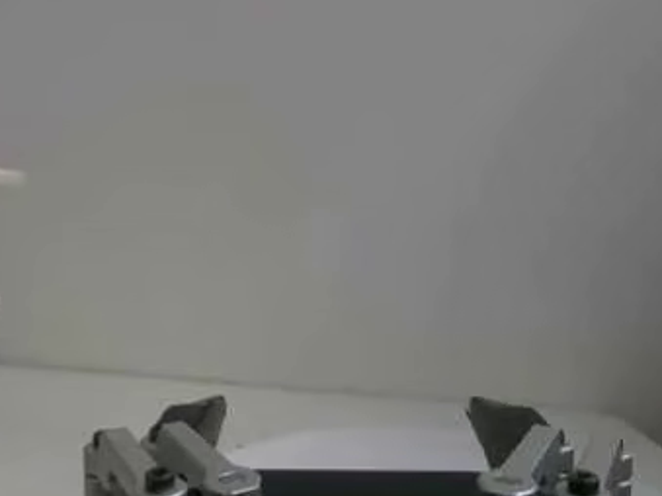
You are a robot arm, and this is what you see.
Estimate the camera's range to point (102, 4). No need to be exact. Say it as you would aloud. fifty-nine centimetres
Estimate the camera's range to the white plate located at (352, 454). No need to be exact. Say it as you would aloud. forty-three centimetres
Estimate the camera's range to point (409, 432). No need to be exact. Say it as you would aloud. forty-nine centimetres
Estimate the camera's range to point (338, 485). No need to be exact. Say it as you would aloud. sixteen centimetres
Estimate the camera's range to point (252, 323). No need to be exact. Say it as you would aloud. sixty-two centimetres
Estimate the camera's range to point (614, 350). No need to be exact. Say it as you would aloud. sixty-four centimetres
Give me the depth of point (219, 172). No need to be exact. Say it as you would aloud. sixty-one centimetres
Depth of point (354, 194) from the viewer? No need to be exact. Say it as you would aloud. sixty-one centimetres
